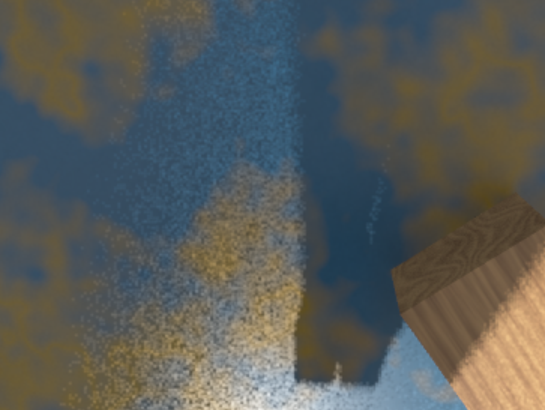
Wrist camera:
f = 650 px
Report the depth value at point 386,98. I need it in millimetres. Approximately 133 mm.
In this picture, how far from the camera is point 96,278? I need it in millimetres. I'd say 150 mm.
Looking at this photo, what's the depth of point 162,328? I need it in millimetres. It's roughly 151 mm from the lens.
Range to point 319,242? I need it in millimetres. It's 142 mm away.
Let me know the depth of point 155,176. I need it in millimetres. 142 mm.
Please tell me the depth of point 2,128 as seen from the camera. I need it in millimetres. It's roughly 143 mm from the lens.
What distance separates point 78,404 from the camera? I need it in millimetres. Looks like 159 mm.
